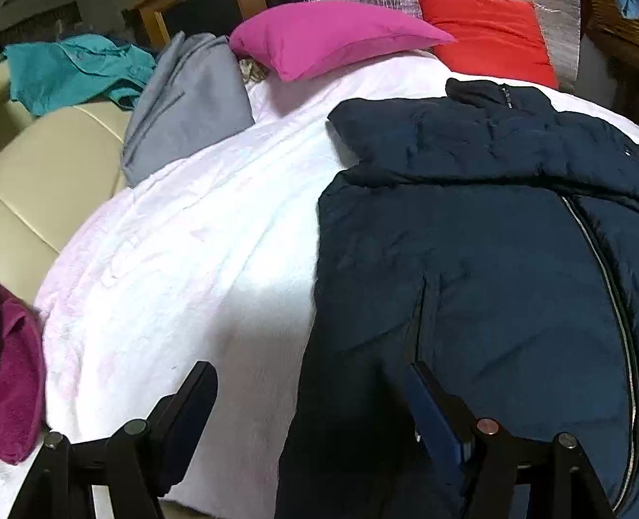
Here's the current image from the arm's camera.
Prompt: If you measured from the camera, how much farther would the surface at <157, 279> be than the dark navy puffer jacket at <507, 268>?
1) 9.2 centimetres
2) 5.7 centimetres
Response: 1) 9.2 centimetres

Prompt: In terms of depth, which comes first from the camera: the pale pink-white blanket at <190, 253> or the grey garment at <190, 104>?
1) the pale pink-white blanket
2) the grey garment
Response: 1) the pale pink-white blanket

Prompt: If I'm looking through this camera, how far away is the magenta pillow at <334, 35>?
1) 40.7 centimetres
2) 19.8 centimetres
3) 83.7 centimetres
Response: 1) 40.7 centimetres

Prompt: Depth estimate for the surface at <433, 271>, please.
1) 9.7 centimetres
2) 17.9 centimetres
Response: 2) 17.9 centimetres

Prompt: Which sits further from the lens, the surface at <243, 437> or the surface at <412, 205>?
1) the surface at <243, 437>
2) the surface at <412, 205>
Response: 2) the surface at <412, 205>

